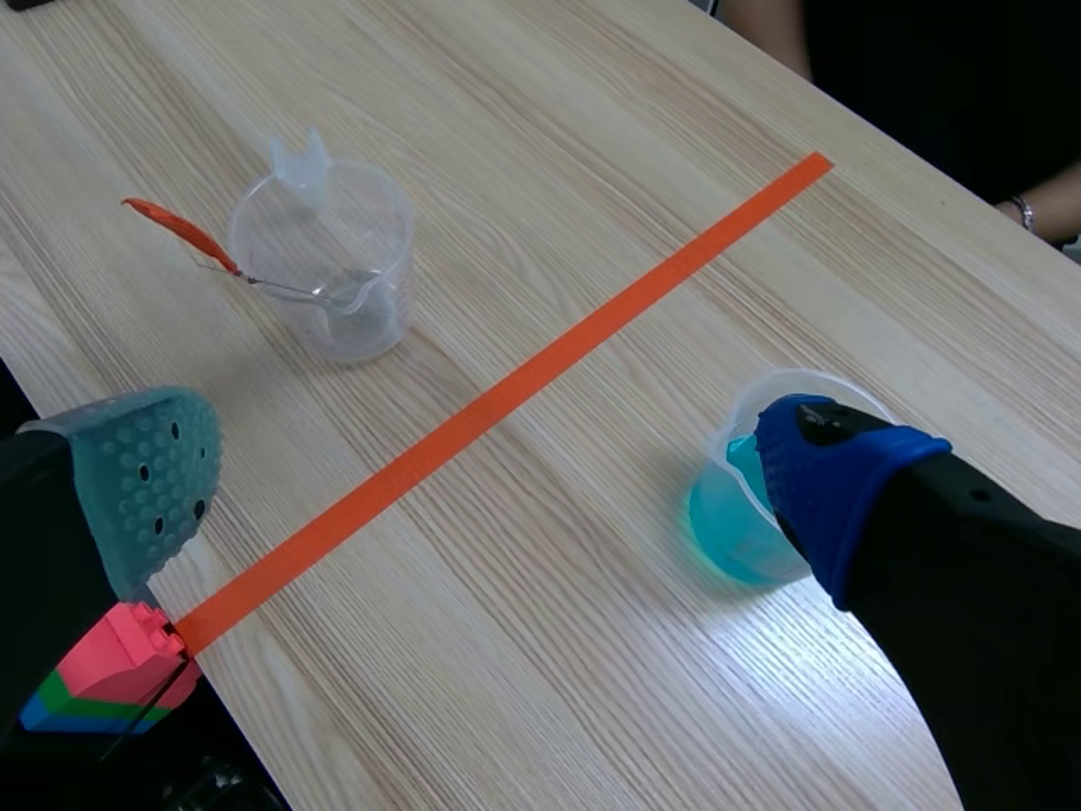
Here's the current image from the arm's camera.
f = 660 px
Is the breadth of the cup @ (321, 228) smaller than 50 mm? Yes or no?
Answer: No
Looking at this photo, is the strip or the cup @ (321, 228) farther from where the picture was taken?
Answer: cup
